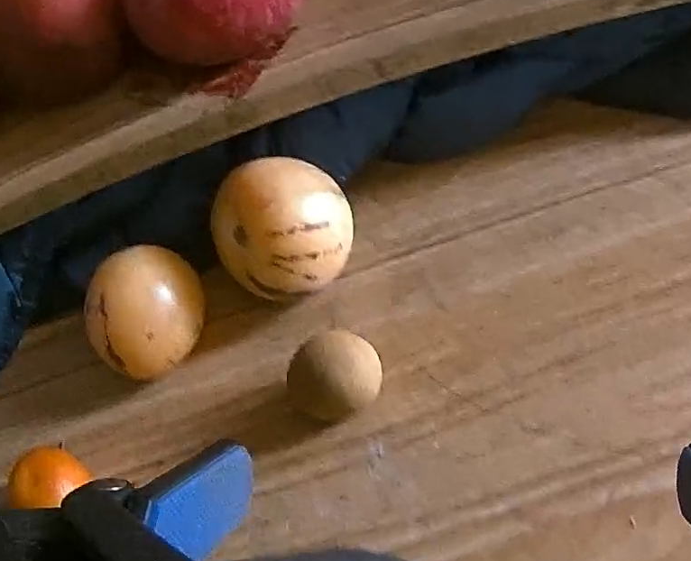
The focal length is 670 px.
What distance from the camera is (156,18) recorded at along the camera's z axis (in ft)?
0.681

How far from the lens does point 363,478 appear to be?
196mm

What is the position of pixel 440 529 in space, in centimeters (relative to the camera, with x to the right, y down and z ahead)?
(2.5, 7.0, 17.9)

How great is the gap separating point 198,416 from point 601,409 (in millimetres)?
133

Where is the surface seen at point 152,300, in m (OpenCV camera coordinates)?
(-0.066, 0.007, 0.222)

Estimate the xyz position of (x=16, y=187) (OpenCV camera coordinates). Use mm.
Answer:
(-124, -34, 229)

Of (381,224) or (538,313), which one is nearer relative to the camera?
(538,313)

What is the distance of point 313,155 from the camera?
0.244 metres

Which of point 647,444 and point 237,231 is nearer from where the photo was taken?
point 647,444

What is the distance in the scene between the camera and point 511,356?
206 mm

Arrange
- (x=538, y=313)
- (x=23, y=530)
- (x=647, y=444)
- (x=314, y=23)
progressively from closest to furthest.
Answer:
(x=23, y=530) < (x=647, y=444) < (x=538, y=313) < (x=314, y=23)

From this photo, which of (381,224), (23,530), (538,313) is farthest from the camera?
(381,224)

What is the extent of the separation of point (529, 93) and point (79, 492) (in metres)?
0.222

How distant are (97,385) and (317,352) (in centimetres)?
10.3

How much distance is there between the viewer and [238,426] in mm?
220

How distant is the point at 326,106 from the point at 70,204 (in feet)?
0.338

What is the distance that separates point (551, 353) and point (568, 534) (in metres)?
0.059

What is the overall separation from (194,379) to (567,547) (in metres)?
0.139

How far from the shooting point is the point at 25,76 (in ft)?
0.763

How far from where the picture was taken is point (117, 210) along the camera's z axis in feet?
0.821

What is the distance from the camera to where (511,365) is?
0.669ft

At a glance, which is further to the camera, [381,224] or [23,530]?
[381,224]

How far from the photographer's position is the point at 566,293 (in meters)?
0.213
